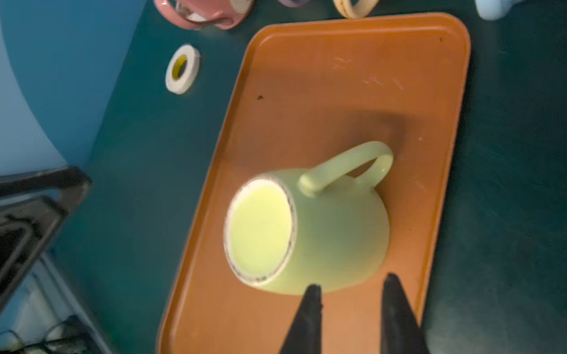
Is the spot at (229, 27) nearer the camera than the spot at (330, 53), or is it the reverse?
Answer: spot at (330, 53)
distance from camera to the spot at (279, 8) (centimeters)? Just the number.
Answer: 38
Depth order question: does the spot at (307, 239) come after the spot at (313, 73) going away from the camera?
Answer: no
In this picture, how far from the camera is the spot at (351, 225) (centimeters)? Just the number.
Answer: 20
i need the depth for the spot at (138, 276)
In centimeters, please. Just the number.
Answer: 47
